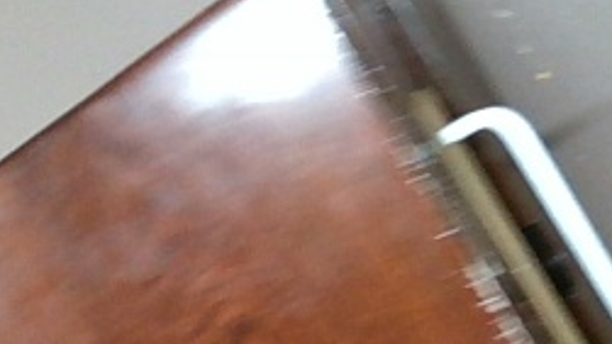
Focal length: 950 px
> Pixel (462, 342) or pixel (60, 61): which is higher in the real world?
pixel (462, 342)
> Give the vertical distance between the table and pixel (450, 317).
21.1 cm
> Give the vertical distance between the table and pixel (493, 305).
21.1 cm
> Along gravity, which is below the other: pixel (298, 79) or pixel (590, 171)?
pixel (590, 171)
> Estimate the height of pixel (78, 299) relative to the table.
20.8 cm
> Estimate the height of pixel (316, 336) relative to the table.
21.0 cm
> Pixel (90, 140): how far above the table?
20.8 cm
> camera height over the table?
56.1 cm
